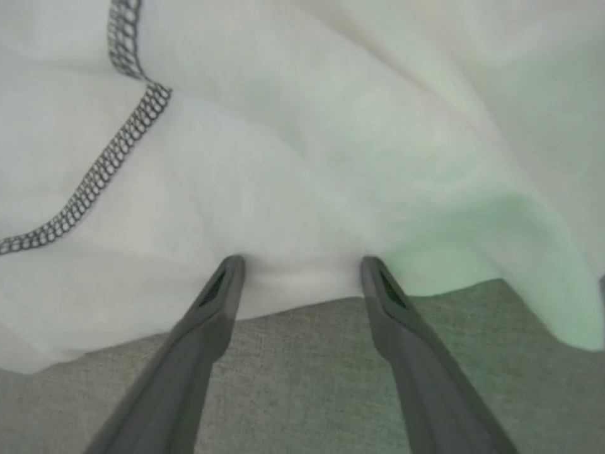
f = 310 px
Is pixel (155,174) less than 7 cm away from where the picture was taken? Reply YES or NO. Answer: NO.
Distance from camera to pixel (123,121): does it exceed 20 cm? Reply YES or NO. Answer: NO.
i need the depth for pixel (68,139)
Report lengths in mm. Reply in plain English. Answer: The range from the camera to pixel (68,139) is 102 mm.
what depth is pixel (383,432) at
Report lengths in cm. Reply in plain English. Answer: Seen from the camera, pixel (383,432) lies at a depth of 10.1 cm.
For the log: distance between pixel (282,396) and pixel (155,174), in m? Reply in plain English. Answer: The distance from pixel (282,396) to pixel (155,174) is 0.086 m.
